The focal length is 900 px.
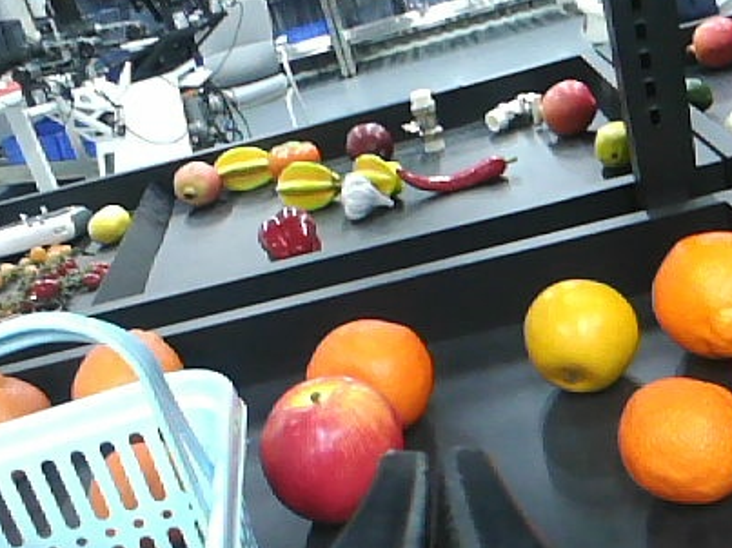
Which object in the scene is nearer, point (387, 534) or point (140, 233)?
point (387, 534)

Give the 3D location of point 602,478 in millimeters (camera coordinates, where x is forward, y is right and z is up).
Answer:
(573, 152, -133)

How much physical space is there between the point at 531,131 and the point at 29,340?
3.866 ft

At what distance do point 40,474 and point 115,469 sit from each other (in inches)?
1.60

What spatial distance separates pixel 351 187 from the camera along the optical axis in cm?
123.1

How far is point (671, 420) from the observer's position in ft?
1.647

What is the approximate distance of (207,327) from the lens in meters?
0.839

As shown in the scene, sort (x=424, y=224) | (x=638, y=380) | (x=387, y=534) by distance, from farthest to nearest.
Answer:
(x=424, y=224)
(x=638, y=380)
(x=387, y=534)

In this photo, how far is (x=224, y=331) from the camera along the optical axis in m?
0.840

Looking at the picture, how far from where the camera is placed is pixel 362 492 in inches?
22.76

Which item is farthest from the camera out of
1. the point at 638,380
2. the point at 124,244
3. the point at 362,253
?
the point at 124,244

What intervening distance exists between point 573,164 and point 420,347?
61.2cm

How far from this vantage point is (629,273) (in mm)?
797

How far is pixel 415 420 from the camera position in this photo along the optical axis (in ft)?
2.249

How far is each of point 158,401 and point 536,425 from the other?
350 millimetres

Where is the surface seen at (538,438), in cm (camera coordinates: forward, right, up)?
(63.7, 12.3, -11.8)

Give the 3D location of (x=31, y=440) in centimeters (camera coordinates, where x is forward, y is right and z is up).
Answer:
(51.5, -18.4, -9.2)

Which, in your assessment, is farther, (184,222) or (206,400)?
(184,222)

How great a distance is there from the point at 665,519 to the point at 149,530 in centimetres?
30.2

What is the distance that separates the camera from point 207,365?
0.856 m

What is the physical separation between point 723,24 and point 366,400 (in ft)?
3.593

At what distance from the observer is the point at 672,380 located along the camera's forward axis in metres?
0.527

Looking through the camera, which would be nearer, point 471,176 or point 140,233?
point 471,176
